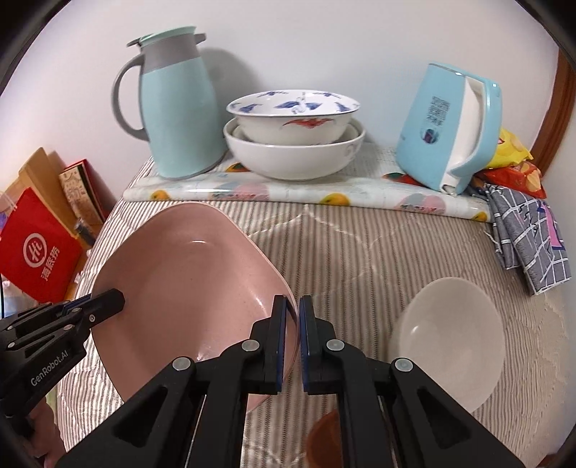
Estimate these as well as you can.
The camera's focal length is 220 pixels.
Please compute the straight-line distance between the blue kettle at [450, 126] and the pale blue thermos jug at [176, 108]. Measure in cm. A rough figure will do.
about 38 cm

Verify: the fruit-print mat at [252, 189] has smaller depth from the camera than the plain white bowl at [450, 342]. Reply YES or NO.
NO

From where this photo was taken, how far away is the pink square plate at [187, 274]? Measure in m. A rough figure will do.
about 0.16 m

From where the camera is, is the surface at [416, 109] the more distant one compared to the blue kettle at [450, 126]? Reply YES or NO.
YES

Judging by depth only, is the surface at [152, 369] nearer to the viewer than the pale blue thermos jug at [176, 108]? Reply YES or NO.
YES

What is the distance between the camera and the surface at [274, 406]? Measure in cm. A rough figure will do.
about 15 cm

